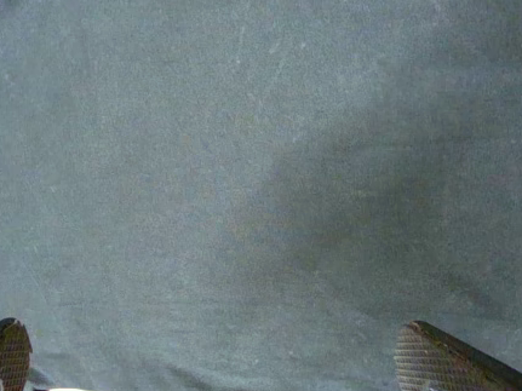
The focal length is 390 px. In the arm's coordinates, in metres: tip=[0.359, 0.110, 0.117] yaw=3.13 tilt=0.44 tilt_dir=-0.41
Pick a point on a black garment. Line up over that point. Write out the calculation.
Black garment: pixel (230, 172)
Spot straight below the gripper: (308, 206)
Error right in the picture ≈ -0.045 m
Error up in the picture ≈ 0.014 m
Picture right, in the arm's axes = (cos(yaw), sin(yaw)) = (cos(3.13), sin(3.13)) = (-1.000, 0.012)
Picture up, in the arm's axes = (-sin(yaw), cos(yaw)) = (-0.012, -1.000)
Move = error right × picture right + error up × picture up = -0.045 × (-1.000, 0.012) + 0.014 × (-0.012, -1.000) = (0.045, -0.015) m
Target = tip + move = (0.359, 0.110) + (0.045, -0.015) = (0.404, 0.095) m
Length of the move = √(0.045² + (-0.015)²) = 0.047 m
Lined up to begin with (within 0.02 m)? 0.047 ≥ 0.02, so no
